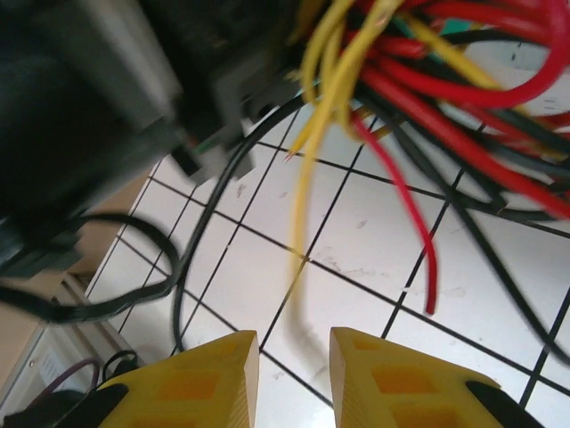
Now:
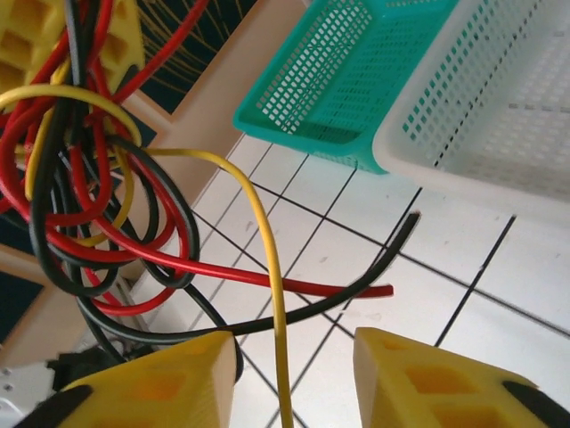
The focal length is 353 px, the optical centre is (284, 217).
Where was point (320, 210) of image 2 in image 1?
[343, 162]
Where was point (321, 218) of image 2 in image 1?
[347, 171]
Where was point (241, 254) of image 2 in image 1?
[238, 228]
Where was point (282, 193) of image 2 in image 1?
[281, 145]
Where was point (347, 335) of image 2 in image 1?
[420, 320]
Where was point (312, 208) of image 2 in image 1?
[329, 159]
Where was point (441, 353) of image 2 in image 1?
on the gripper
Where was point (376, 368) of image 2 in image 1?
on the gripper
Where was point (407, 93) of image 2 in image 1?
out of view
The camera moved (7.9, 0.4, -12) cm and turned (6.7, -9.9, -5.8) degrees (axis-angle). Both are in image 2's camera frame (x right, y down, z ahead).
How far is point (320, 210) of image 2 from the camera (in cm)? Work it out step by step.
Match in image 1: (343, 162)
Lens distortion: small
Without the rotation = (343, 162) rotated by (-6.7, 9.9, 5.8) degrees = (411, 212)
Parallax in x = 411 - 320 = 91 px
Pixels from centre = 411 - 284 = 127 px
Depth = (focal length * move right - pixels from centre * move ahead) / parallax = (353 * 7.9 - 127 * (-12)) / 91 = (2788.7 - (-1524)) / 91 = 4312.7 / 91 = 47.4 cm
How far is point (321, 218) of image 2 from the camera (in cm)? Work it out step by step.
Match in image 1: (347, 171)
Lens distortion: small
Without the rotation = (347, 171) rotated by (-6.7, 9.9, 5.8) degrees = (414, 221)
Parallax in x = 414 - 321 = 93 px
Pixels from centre = 414 - 284 = 130 px
Depth = (focal length * move right - pixels from centre * move ahead) / parallax = (353 * 7.9 - 130 * (-12)) / 93 = (2788.7 - (-1560)) / 93 = 4348.7 / 93 = 46.8 cm
